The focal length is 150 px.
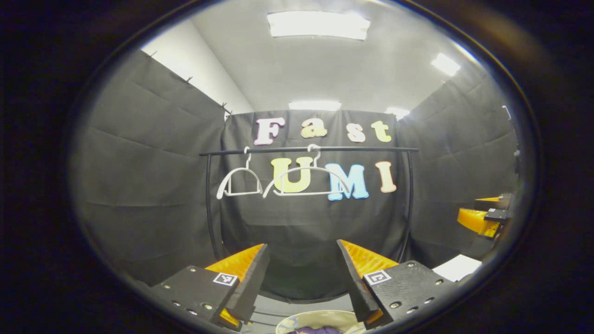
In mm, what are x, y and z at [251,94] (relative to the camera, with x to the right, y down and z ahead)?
(-995, -1869, 2797)

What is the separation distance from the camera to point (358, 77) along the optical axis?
78.44 inches

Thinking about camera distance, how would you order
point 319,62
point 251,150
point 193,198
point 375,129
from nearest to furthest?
1. point 251,150
2. point 193,198
3. point 375,129
4. point 319,62

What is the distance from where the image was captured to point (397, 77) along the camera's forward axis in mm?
1609

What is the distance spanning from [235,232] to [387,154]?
1.388 meters

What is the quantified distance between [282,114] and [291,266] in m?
1.527

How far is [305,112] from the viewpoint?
141.5 centimetres

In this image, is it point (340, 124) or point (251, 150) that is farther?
point (340, 124)

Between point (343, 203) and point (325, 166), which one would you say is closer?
point (343, 203)

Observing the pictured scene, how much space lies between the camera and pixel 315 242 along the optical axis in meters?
0.849

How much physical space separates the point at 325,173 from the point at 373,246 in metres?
0.709

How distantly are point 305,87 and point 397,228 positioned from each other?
9.946 ft

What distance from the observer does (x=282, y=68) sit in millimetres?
2131

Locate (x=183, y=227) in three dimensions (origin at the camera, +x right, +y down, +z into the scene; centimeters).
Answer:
(-79.9, 46.7, 74.2)

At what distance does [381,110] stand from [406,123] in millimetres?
1852

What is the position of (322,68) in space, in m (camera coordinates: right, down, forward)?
(0.443, -1.977, 1.991)

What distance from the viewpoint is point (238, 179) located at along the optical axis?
115.3 cm

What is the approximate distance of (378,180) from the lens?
99.1 centimetres

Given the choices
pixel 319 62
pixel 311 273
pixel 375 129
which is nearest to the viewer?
pixel 311 273

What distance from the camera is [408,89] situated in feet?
5.695

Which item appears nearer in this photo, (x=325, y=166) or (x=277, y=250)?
(x=277, y=250)

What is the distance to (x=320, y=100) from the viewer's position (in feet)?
9.653

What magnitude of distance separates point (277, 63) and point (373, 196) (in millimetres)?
2751
